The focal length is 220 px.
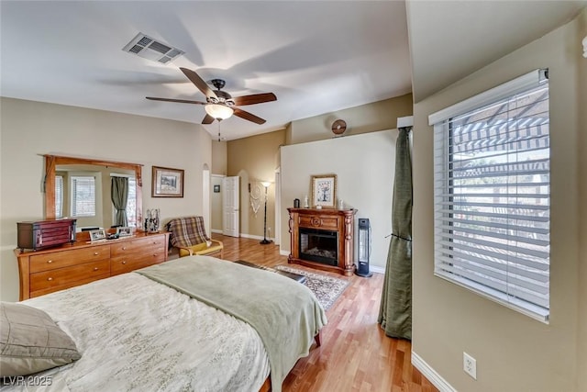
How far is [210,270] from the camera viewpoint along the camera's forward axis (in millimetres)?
2078

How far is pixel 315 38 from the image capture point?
2.06 meters

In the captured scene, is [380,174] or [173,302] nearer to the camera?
[173,302]

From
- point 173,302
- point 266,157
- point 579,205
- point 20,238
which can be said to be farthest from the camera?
point 266,157

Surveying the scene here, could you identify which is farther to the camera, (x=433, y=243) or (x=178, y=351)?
(x=433, y=243)

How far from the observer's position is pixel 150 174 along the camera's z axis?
12.7ft

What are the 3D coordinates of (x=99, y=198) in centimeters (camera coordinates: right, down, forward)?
(-296, 4, 332)

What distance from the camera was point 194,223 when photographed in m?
4.35

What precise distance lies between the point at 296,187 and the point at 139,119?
3062mm

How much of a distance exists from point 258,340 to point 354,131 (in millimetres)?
3953

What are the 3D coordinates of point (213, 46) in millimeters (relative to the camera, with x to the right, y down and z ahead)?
(-776, -1445, 2104)

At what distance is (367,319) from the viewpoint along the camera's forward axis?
2.40 m

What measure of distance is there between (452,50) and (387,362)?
7.38 ft

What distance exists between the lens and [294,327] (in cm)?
153

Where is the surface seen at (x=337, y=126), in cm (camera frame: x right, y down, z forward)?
(85, -136, 425)

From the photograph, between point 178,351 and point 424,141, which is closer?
point 178,351

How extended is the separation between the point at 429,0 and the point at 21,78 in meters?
3.73

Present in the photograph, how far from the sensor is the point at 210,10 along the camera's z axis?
5.53ft

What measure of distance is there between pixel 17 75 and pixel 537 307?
453 centimetres

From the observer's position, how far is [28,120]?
8.93 ft

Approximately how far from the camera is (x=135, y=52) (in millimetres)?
2066

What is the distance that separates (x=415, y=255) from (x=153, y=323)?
191 cm

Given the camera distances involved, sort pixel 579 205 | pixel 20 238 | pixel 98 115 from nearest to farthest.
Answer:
pixel 579 205 → pixel 20 238 → pixel 98 115
